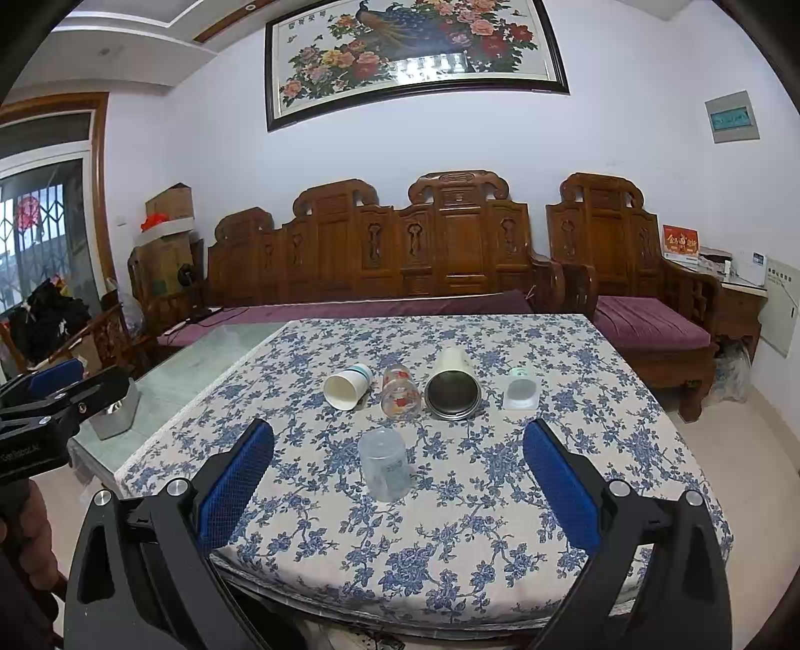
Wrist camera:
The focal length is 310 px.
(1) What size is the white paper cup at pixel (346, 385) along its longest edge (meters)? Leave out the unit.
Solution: 0.103
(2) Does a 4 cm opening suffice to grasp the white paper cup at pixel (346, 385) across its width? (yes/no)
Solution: No.
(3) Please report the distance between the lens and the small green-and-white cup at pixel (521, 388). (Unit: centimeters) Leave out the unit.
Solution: 47.7
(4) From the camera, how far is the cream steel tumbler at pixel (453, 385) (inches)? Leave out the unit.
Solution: 20.0
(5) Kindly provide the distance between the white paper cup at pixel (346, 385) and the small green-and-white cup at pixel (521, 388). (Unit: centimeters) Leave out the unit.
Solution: 29.8
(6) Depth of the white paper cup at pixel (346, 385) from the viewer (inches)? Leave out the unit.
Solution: 20.8
